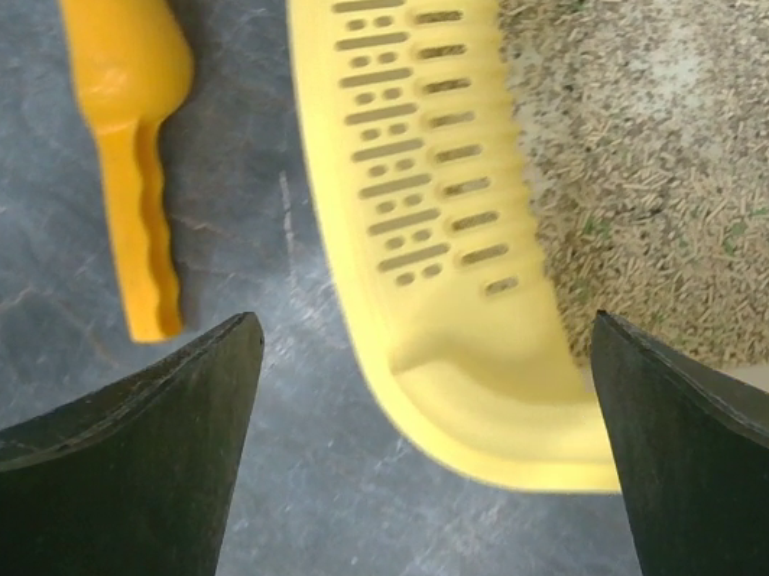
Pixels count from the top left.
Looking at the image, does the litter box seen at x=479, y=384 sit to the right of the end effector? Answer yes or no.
yes
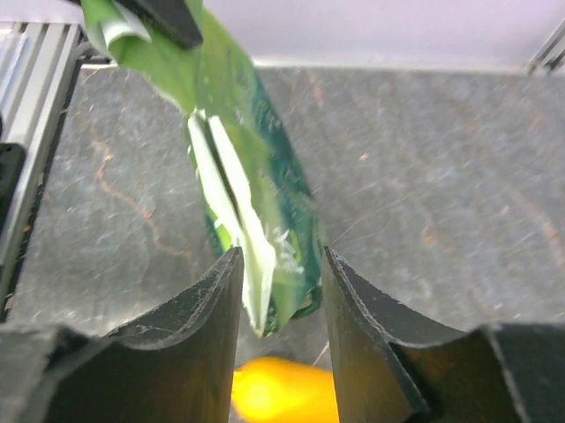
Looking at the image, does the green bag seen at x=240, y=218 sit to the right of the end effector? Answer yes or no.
no
